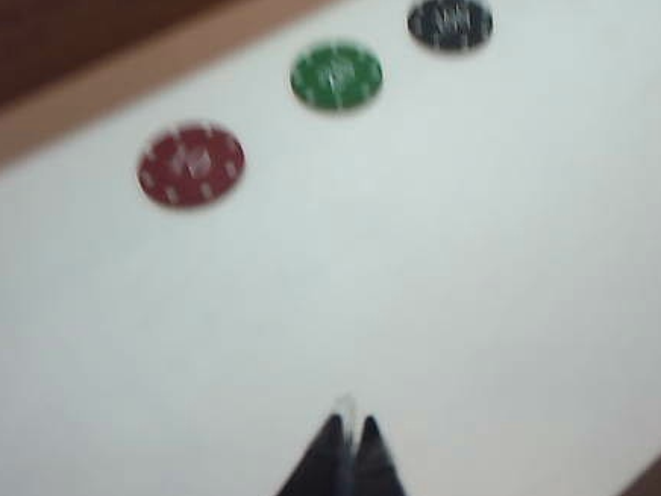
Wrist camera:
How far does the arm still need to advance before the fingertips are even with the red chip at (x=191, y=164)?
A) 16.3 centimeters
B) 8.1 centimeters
A
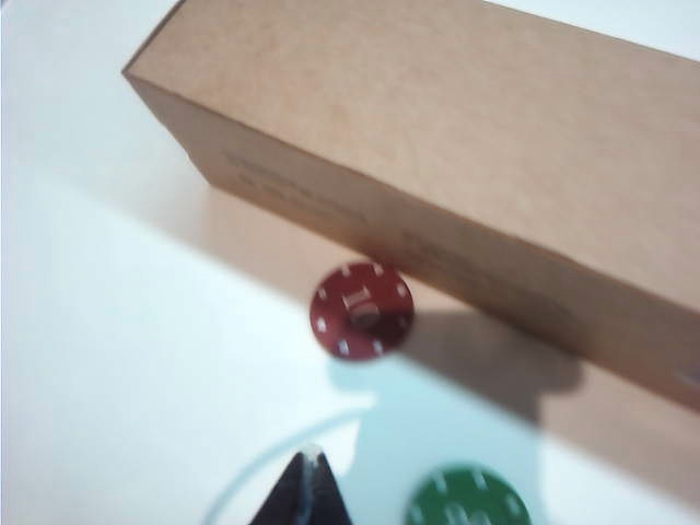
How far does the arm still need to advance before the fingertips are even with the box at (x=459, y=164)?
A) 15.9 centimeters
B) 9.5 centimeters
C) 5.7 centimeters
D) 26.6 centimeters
C
